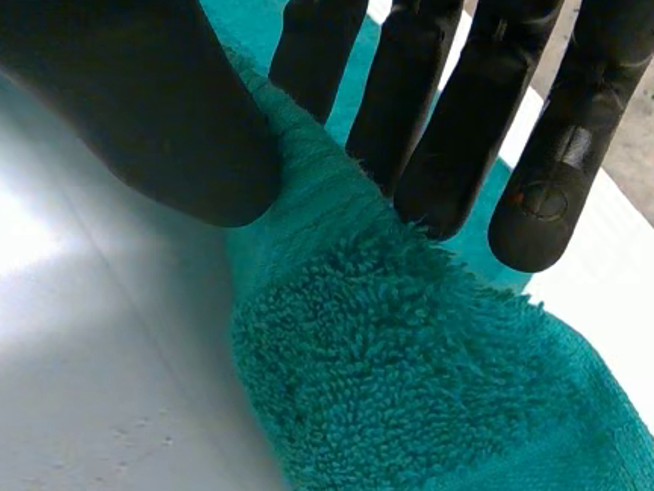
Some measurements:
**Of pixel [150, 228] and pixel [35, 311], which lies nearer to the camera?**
Pixel [35, 311].

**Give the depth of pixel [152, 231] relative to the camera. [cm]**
Approx. 18.2 centimeters.

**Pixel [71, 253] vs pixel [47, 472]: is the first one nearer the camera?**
No.

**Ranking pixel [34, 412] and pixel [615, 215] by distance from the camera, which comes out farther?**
Pixel [615, 215].

